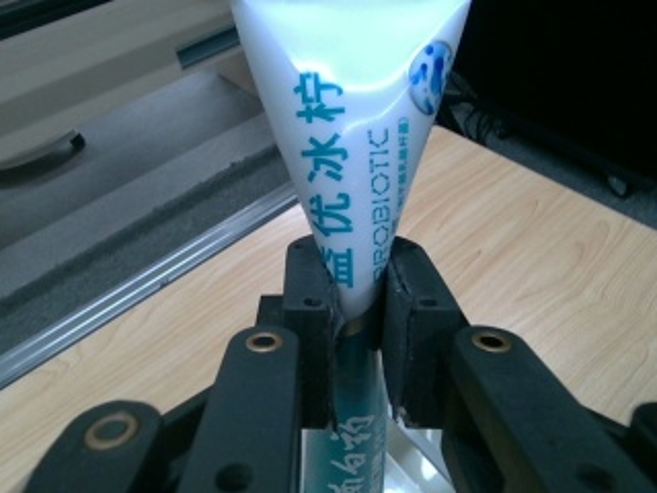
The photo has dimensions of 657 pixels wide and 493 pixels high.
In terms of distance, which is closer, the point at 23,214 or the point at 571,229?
the point at 571,229

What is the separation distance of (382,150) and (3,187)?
75.98 inches

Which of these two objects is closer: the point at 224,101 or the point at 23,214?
the point at 23,214

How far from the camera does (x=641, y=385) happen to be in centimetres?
34.0

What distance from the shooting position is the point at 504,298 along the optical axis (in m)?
0.40

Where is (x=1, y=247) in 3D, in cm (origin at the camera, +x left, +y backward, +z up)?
(105.1, -136.9, -0.3)

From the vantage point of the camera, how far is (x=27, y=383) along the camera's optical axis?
379 millimetres

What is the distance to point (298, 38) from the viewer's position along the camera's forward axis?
0.07 m

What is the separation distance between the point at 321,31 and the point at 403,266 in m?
0.05

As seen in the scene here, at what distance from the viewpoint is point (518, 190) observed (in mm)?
485

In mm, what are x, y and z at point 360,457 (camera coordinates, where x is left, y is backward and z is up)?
(-8, -107, -51)

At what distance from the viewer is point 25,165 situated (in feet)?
5.41

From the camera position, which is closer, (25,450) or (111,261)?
(25,450)

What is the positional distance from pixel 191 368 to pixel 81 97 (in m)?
1.09

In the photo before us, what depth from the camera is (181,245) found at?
133.7 cm

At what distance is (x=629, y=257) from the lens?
0.42m

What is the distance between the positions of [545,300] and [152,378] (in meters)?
0.34

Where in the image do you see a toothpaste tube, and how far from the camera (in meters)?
(354, 155), 0.076 meters
